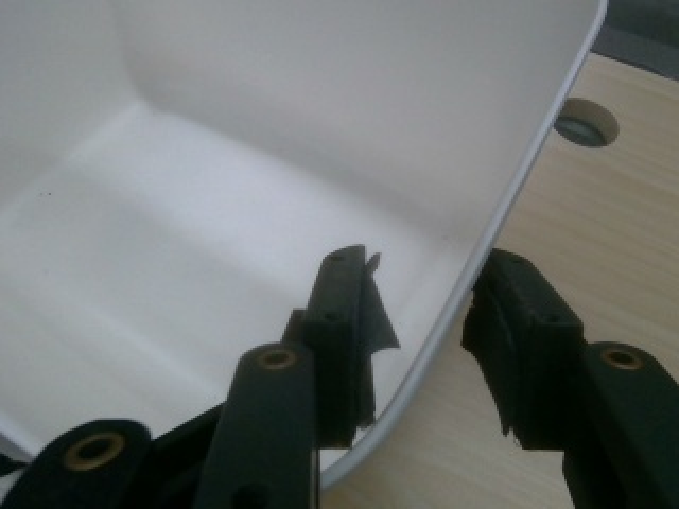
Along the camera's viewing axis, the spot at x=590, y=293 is 24 cm out.
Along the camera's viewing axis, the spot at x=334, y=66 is 23 cm out.
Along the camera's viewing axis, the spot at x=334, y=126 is 25 cm out.
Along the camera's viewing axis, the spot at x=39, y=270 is 25 cm out.
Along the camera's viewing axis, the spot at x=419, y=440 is 21 cm out.
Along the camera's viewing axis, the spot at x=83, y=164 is 29 cm out.
